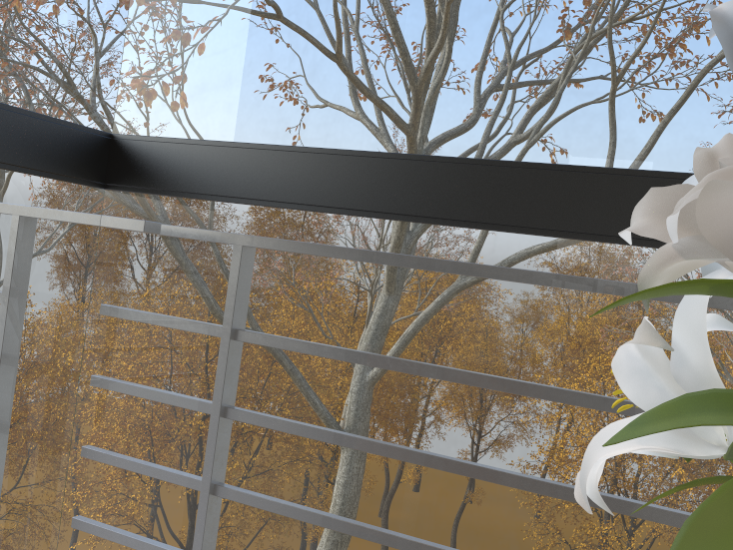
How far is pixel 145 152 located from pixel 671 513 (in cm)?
394

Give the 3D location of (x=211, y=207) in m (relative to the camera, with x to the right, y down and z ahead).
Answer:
(-2.44, -1.07, 13.92)

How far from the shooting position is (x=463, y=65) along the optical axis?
11.9ft

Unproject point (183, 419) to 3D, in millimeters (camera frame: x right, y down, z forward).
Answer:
(-7693, 6078, 37167)

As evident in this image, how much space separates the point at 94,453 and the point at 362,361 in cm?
197

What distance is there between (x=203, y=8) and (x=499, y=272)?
2393mm

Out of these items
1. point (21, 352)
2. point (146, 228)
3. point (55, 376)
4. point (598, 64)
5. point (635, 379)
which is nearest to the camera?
point (635, 379)

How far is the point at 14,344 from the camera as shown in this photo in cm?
599

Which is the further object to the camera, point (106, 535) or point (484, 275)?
point (106, 535)

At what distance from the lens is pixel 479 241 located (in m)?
13.2

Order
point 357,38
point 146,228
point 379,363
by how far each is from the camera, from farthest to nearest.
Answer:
point 357,38 > point 146,228 > point 379,363

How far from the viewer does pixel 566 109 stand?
3.36 meters

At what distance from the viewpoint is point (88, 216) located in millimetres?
6330

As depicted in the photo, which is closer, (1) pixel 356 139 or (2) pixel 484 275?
(1) pixel 356 139

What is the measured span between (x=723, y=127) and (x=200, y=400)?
4087 mm

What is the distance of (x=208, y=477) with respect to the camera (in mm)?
5976

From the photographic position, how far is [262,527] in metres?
36.8

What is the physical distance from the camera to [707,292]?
0.53 m

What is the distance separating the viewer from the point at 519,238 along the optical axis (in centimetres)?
331

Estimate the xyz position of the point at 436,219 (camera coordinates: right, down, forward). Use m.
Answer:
(0.10, -0.08, 1.21)

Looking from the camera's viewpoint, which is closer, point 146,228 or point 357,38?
point 146,228

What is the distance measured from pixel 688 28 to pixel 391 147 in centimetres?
517

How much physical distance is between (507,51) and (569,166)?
49.1 ft
